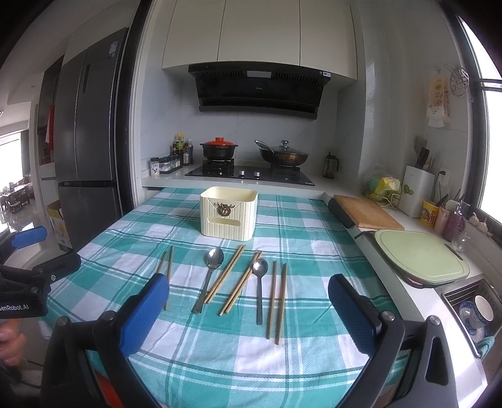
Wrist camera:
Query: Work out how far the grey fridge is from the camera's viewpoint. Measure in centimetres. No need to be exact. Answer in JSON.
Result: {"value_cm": 94}
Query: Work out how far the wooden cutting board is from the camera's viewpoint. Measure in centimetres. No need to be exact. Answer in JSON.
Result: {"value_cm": 63}
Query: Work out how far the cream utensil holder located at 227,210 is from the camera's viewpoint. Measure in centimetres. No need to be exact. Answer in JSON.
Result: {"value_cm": 54}
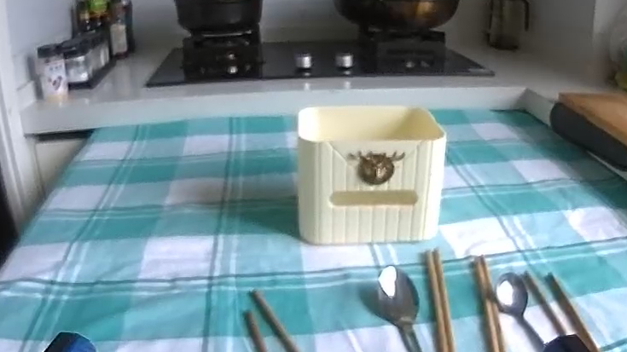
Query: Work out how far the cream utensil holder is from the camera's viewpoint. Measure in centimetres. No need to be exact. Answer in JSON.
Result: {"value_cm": 56}
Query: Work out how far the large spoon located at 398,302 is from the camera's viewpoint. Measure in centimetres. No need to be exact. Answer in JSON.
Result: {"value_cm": 48}
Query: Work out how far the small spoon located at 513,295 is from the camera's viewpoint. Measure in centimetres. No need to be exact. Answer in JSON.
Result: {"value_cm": 48}
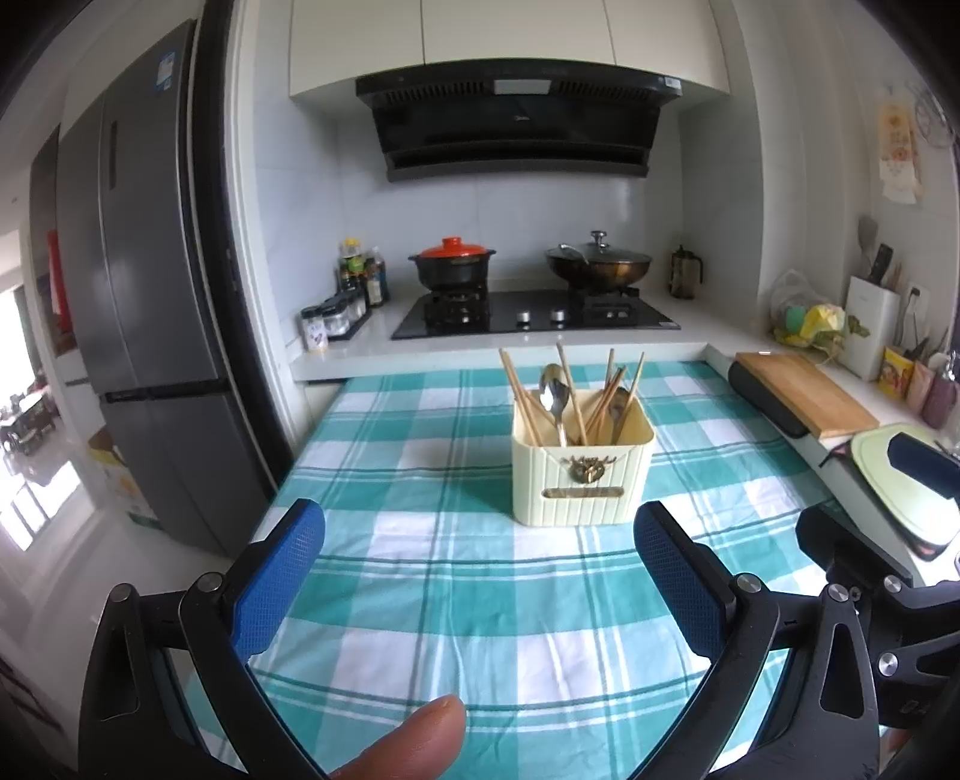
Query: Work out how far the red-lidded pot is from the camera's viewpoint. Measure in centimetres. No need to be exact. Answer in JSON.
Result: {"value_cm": 95}
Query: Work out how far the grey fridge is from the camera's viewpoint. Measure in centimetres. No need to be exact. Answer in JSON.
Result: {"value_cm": 73}
